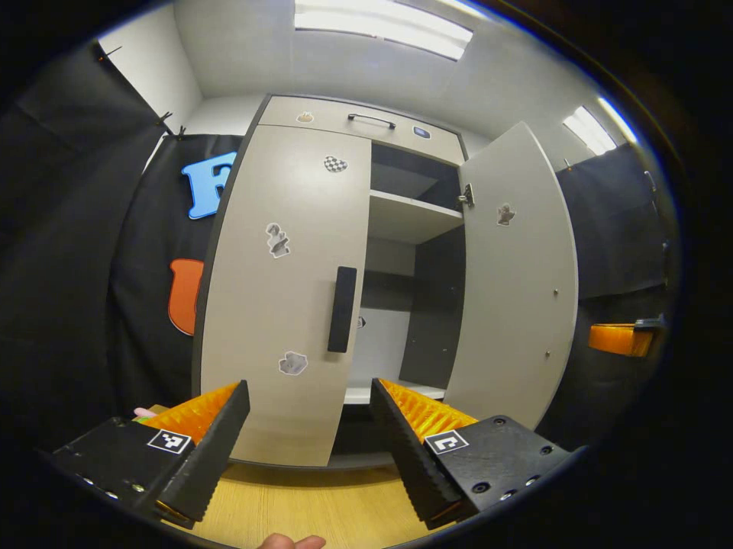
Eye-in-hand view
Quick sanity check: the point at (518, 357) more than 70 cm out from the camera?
no

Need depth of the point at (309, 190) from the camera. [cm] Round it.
38 cm

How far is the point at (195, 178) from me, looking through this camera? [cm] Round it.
69 cm

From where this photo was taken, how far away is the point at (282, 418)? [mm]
313 mm

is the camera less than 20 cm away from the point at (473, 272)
no

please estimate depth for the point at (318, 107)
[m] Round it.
0.42 m

